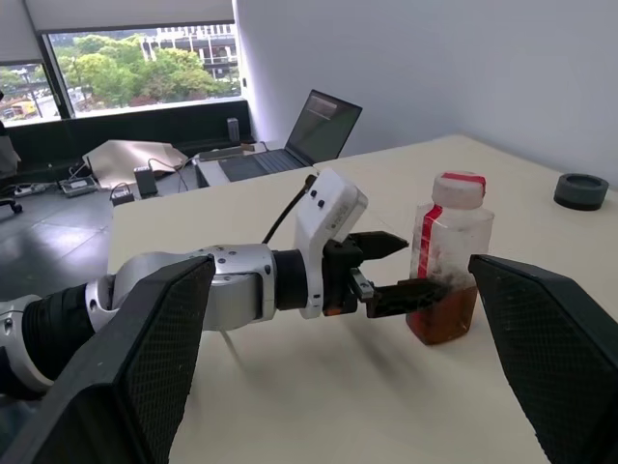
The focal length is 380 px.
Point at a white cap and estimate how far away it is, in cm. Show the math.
Position in the image: (458, 188)
Opposite edges: (434, 187), (484, 192)
Span in the image = √((484 − 434)² + (192 − 187)²) = 50 px
True span ≈ 3.6 cm
Distance from the camera = focal length × true span / span in the image = 380 × 3.6 / 50 = 27.4 cm
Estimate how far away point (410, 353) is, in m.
0.352
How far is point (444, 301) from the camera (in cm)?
33.1
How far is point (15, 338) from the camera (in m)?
0.258
